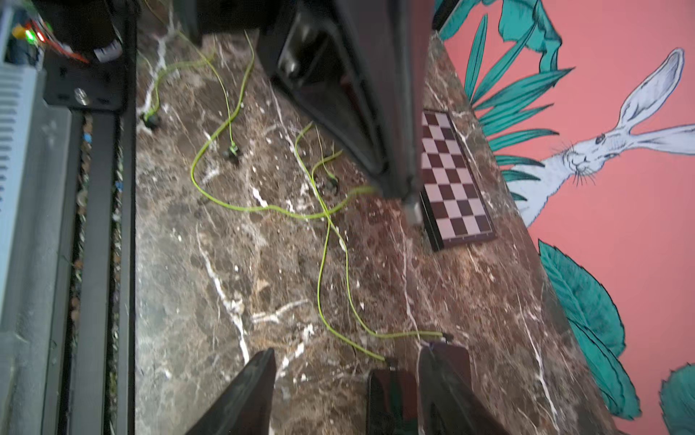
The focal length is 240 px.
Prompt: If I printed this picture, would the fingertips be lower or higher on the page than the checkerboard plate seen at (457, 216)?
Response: Lower.

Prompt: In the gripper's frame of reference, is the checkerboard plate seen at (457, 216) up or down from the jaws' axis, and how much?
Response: 9.7 cm down.

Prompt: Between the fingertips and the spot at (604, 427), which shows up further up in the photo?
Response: The fingertips.

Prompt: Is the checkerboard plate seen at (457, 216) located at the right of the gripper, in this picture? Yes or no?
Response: yes

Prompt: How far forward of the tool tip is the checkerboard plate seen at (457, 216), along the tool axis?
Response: Approx. 33.6 cm.

